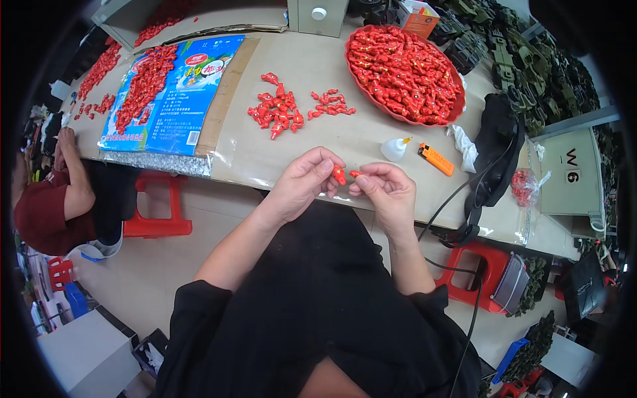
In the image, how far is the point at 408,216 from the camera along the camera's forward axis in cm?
25.5

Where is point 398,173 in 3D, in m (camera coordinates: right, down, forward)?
(0.098, -0.054, 0.245)

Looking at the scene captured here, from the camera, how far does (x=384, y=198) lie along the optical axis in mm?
254

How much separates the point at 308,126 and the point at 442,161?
242mm

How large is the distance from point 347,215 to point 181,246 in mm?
1239

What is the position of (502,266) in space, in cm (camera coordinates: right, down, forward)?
(85.9, 23.8, 66.0)

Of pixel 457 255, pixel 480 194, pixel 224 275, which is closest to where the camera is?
pixel 224 275

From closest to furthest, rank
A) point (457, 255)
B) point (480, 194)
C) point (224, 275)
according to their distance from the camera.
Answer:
point (224, 275), point (480, 194), point (457, 255)

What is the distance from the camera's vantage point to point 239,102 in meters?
0.295

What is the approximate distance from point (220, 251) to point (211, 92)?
292 millimetres

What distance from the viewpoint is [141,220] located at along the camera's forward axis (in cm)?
64.7

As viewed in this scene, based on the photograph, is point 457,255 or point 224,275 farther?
point 457,255

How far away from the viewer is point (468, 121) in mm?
319

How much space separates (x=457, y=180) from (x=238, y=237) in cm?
40.0

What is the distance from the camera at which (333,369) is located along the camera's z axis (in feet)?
0.486

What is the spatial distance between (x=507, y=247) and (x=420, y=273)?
82.5cm

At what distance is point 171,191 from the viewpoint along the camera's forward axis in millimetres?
881

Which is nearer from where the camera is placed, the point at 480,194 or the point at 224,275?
the point at 224,275

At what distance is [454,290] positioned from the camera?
0.897m

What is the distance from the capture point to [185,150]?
29.0 cm

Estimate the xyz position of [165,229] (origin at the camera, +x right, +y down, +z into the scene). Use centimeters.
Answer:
(-83.3, 7.4, 84.0)

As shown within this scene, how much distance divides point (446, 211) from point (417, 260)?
0.117 metres
